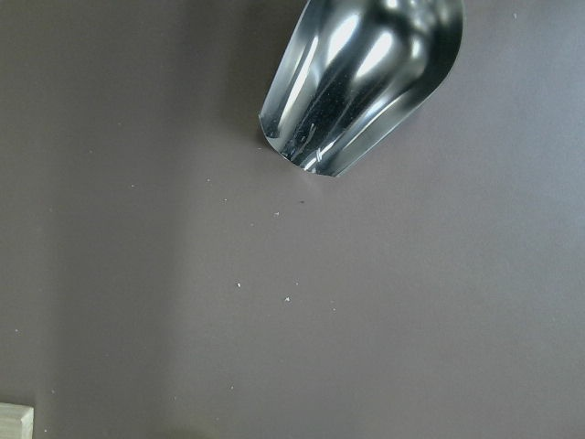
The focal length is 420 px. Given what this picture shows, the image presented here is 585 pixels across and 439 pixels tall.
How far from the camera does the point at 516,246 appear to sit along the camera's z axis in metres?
0.332

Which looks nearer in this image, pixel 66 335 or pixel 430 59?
pixel 430 59

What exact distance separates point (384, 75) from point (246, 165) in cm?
11.3

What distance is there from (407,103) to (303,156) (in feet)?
0.251

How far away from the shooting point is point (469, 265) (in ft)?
1.092

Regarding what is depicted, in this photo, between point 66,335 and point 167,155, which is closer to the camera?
point 167,155

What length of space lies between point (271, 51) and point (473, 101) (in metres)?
0.150

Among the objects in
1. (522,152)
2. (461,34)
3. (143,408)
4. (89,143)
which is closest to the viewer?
(461,34)

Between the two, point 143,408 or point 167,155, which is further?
point 143,408

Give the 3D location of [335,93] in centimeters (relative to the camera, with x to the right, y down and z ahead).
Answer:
(2.7, -8.2, 28.0)

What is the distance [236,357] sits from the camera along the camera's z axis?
0.335 m

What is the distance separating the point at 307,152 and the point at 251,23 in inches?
3.74

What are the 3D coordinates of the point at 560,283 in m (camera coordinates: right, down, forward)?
(0.216, 0.053, 0.341)

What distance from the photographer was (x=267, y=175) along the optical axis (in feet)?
1.010

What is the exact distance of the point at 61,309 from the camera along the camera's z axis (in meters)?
0.318

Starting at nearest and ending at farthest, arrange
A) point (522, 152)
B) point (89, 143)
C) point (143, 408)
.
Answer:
point (89, 143), point (522, 152), point (143, 408)

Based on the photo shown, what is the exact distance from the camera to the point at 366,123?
0.285 metres

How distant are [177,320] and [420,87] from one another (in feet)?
0.796

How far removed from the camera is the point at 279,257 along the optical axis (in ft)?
1.053

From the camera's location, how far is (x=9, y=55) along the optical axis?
0.922 ft

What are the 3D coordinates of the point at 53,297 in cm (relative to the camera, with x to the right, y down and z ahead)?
(-17.9, 5.9, 31.5)

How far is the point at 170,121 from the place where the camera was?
296 mm

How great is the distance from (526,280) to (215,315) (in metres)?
0.249
